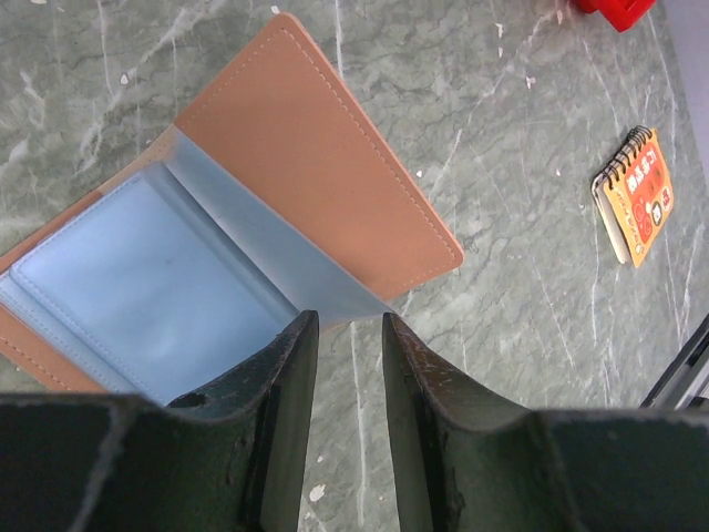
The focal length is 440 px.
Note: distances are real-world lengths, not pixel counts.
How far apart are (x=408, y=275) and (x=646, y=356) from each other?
32.2 centimetres

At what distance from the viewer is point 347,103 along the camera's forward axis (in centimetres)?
13.1

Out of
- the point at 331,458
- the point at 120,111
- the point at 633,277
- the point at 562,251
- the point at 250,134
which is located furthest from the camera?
the point at 633,277

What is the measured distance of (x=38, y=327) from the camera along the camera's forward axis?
0.453 ft

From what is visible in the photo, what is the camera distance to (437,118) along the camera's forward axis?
253 millimetres

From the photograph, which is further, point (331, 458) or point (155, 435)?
point (331, 458)

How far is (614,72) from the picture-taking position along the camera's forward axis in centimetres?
36.7

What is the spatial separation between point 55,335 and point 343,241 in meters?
0.10

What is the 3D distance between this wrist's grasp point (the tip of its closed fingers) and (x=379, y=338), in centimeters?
7.7

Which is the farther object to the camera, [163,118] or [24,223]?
[163,118]

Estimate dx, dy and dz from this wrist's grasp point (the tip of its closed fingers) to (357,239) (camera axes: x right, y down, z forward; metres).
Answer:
(0.000, -0.029, 0.009)

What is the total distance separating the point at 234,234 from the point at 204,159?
30 millimetres

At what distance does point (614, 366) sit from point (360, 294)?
27.8 cm

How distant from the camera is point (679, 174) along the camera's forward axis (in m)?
0.43

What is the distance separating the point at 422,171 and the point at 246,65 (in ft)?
0.45

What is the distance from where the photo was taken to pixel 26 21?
0.494ft

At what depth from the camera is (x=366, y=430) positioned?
216mm

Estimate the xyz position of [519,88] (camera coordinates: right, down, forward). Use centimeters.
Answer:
(11.4, -12.4, 29.6)

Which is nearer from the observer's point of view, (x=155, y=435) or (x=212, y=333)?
(x=155, y=435)

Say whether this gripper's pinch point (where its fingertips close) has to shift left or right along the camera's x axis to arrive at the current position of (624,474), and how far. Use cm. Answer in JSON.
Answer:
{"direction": "right", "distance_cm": 1.8}

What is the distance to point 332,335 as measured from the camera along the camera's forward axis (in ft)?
0.69

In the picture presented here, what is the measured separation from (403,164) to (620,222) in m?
0.21

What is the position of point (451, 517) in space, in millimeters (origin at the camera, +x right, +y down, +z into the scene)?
(13, 32, 56)

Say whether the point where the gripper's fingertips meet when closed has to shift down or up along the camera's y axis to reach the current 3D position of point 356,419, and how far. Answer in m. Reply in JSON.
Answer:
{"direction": "down", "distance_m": 0.056}

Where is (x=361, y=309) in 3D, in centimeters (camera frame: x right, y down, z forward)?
(0.3, 1.6, 17.4)

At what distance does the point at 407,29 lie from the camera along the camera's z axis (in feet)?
0.80

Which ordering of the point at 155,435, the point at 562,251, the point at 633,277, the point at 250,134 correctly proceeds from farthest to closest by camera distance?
the point at 633,277
the point at 562,251
the point at 250,134
the point at 155,435
